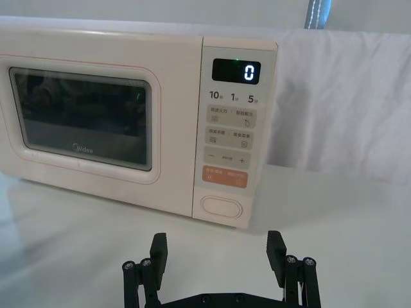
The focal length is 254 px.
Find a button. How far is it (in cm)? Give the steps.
Pixel: (221, 205)
Opposite edges: (200, 202), (241, 211)
Size in pixels = √((241 − 200)² + (211 − 202)²) = 42 px
True size ≈ 5.6 cm
Distance = focal length × true size ÷ size in pixels = 254 × 5.6 ÷ 42 = 33.9 cm
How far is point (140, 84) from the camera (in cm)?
31.2
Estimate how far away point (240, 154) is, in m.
0.31
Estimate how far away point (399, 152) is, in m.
0.60
